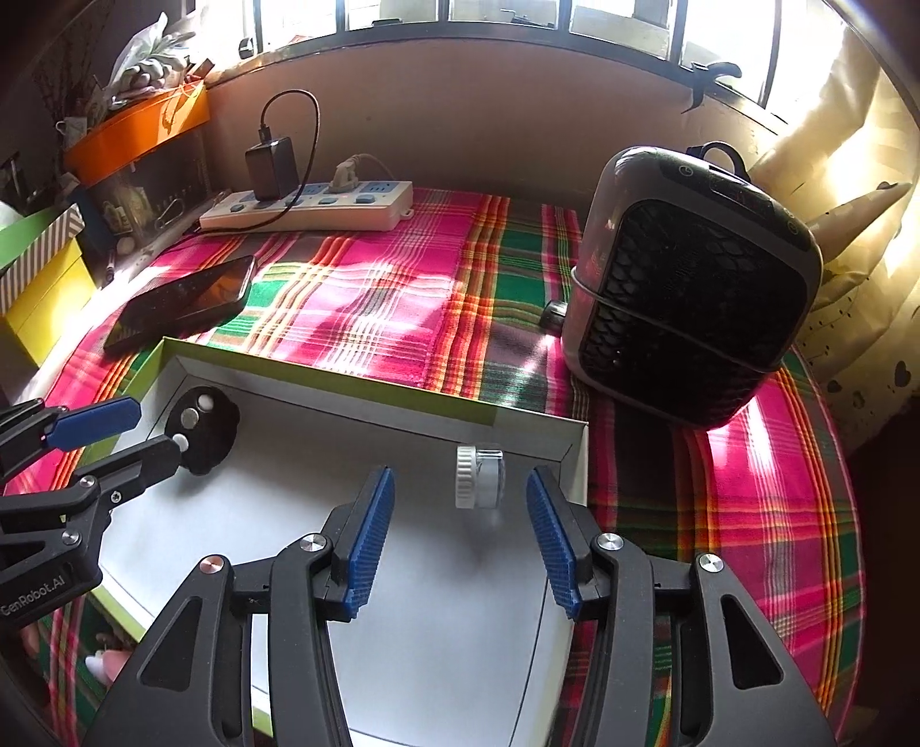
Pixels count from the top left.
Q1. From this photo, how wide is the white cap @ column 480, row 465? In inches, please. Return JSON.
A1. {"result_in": 0.7}

